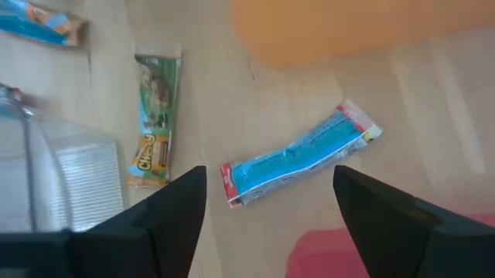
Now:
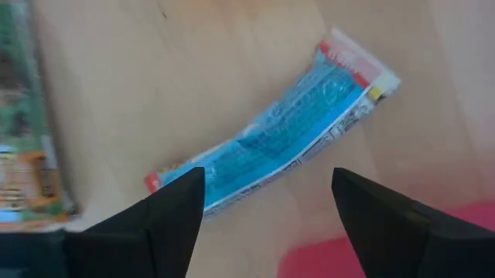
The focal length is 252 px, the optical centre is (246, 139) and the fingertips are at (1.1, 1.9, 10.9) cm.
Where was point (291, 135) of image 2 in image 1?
[316, 149]
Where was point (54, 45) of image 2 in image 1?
[186, 83]
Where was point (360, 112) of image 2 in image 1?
[358, 145]
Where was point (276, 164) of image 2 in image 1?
[305, 165]
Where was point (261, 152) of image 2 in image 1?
[298, 156]
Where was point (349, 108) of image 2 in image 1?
[352, 141]
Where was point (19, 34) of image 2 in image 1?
[175, 75]
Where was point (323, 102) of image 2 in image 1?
[337, 135]
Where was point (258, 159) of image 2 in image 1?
[295, 160]
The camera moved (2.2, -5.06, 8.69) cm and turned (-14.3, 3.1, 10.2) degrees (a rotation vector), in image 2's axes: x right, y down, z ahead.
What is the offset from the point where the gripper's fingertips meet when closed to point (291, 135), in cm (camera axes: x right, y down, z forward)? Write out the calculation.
In image 1: (316, 149)
Lens distortion: small
With the camera's turn undone = (316, 149) rotated by (14.3, -3.1, -10.2) degrees = (298, 74)
Parallax in y = 74 - 135 = -61 px
Pixels from centre = 74 - 139 = -65 px
Depth = (focal length * move down - pixels from centre * move ahead) / parallax = (252 * (-5.06) - (-65) * 8.69) / (-61) = (-1275.12 - (-564.85)) / (-61) = -710.27 / (-61) = 11.6 cm
Right of the camera = (x - centre x) * depth / focal length = (291 - 246) * 11.6 / 252 = 2.1 cm
Down from the camera = (y - centre y) * depth / focal length = (135 - 139) * 11.6 / 252 = -0.2 cm
From the fingertips = (right, down, depth) - fingertips = (2.1, -0.2, 11.6) - (1.1, 1.9, 10.9) = (1.0, -2.1, 0.7) cm
Between the fingers? maybe
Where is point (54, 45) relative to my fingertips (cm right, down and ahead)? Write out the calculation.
In image 1: (186, 83)
Lens distortion: small
With the camera's turn undone = (186, 83) rotated by (14.3, -3.1, -10.2) degrees = (149, 25)
Parallax in x = 149 - 54 = 95 px
Pixels from centre = 149 - 246 = -97 px
Depth = (focal length * move right - pixels from centre * move ahead) / parallax = (252 * 2.2 - (-97) * 8.69) / 95 = (554.4 - (-842.93)) / 95 = 1397.33 / 95 = 14.7 cm
Right of the camera ≈ -11.3 cm
Down from the camera ≈ -5.6 cm
From the fingertips = (right, down, depth) - fingertips = (-11.3, -5.6, 14.7) - (1.1, 1.9, 10.9) = (-12.4, -7.5, 3.8) cm
Between the fingers? no
